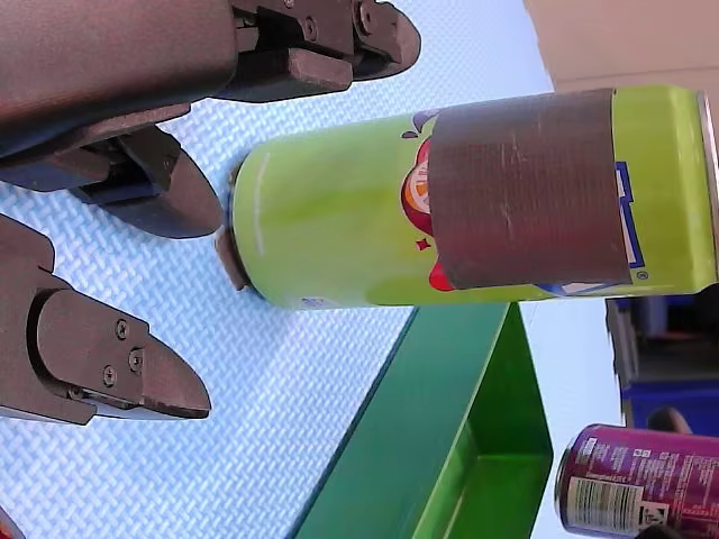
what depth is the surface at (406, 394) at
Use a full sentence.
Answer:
Measured from the camera, the surface at (406, 394) is 0.278 m away.
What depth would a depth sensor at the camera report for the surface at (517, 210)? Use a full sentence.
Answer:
The surface at (517, 210) appears at a camera distance of 0.171 m.
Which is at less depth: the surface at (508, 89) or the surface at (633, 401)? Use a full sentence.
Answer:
Between the surface at (508, 89) and the surface at (633, 401), the lens is nearest to the surface at (508, 89).
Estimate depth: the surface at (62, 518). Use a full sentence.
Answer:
The distance from the camera to the surface at (62, 518) is 0.166 m.
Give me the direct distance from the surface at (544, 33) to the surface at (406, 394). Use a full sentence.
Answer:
From the surface at (544, 33) to the surface at (406, 394) it is 2.153 m.
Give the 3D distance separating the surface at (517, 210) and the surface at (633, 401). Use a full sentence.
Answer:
In the real scene, the surface at (517, 210) and the surface at (633, 401) are separated by 2.825 m, point to point.
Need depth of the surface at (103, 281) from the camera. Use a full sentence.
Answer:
From the lens, the surface at (103, 281) is about 0.181 m away.
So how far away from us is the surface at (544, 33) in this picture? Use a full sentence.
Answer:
The surface at (544, 33) lies at roughly 2.107 m from the camera.
